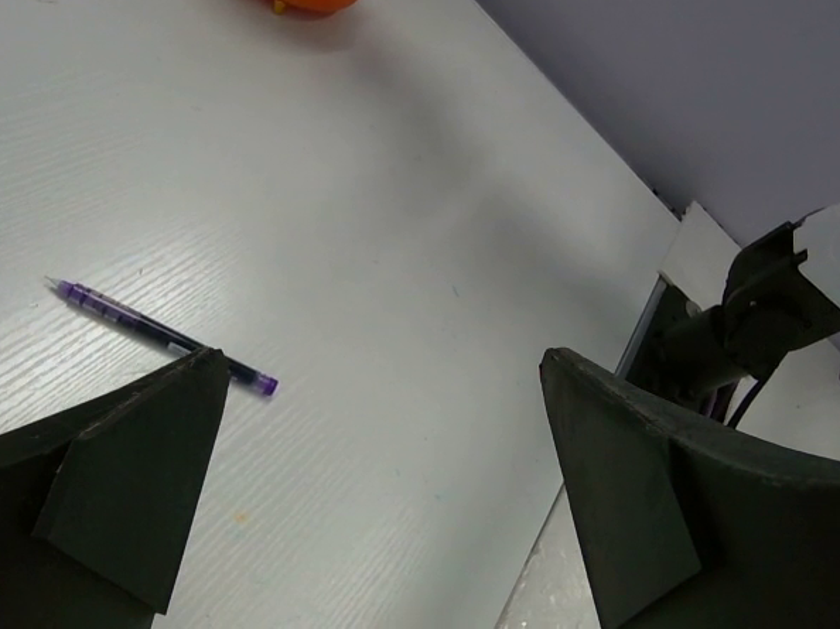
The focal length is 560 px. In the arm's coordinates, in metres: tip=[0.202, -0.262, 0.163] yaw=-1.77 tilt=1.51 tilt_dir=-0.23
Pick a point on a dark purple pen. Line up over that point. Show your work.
Dark purple pen: pixel (75, 293)
Where the gripper would land: (236, 497)
Error right in the image ≈ -0.095 m
Error up in the image ≈ 0.080 m
Image right, in the arm's axes = (cos(yaw), sin(yaw)) = (cos(-1.77), sin(-1.77)) = (-0.198, -0.980)
Image up, in the arm's axes = (-sin(yaw), cos(yaw)) = (0.980, -0.198)
Move = error right × image right + error up × image up = -0.095 × (-0.198, -0.980) + 0.080 × (0.980, -0.198) = (0.097, 0.077) m
New position = tip + move = (0.202, -0.262) + (0.097, 0.077) = (0.299, -0.185) m
Distance to move = √(0.097² + 0.077²) = 0.124 m
Lined up before moving (within 0.02 m)? 0.124 ≥ 0.02, so no
